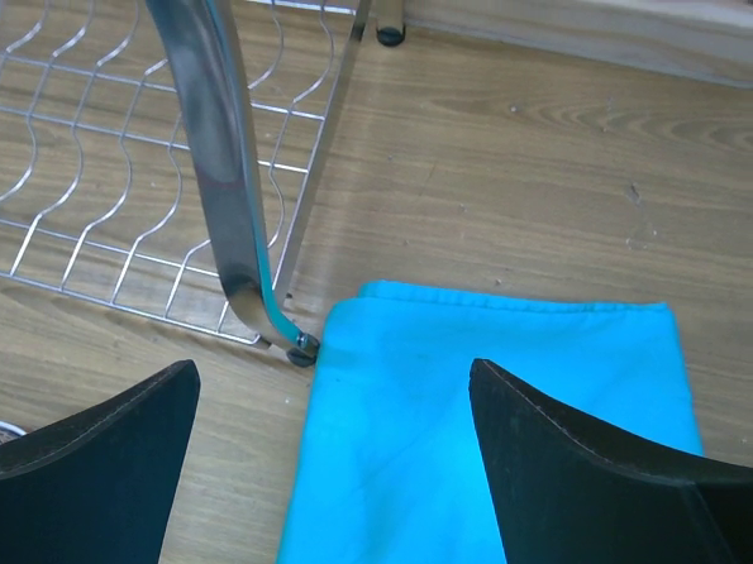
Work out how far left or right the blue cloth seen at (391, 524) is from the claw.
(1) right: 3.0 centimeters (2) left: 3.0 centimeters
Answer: (1)
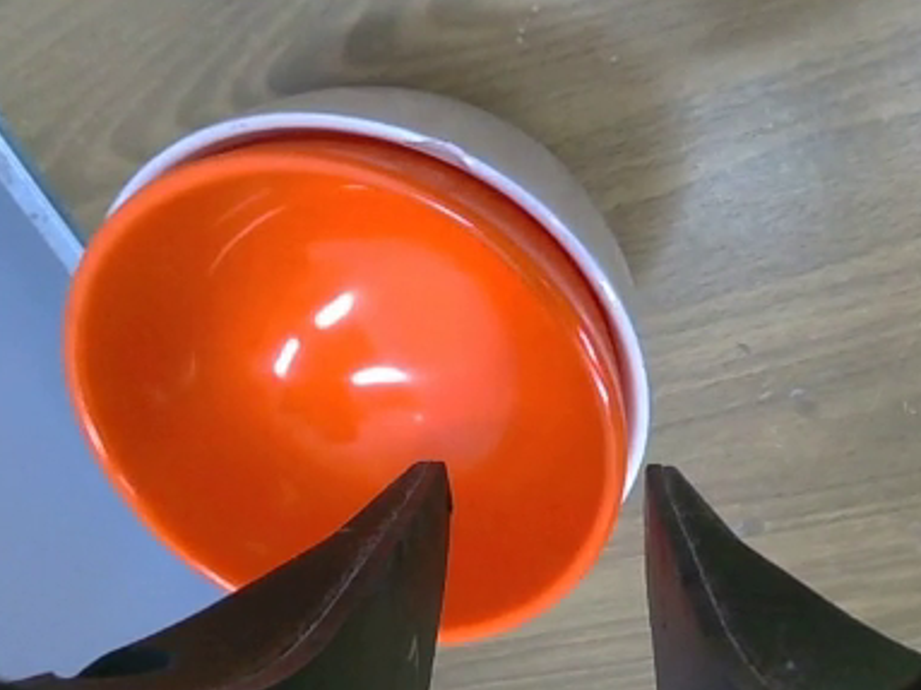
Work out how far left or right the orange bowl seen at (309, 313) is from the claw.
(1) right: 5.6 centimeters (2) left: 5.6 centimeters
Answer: (2)
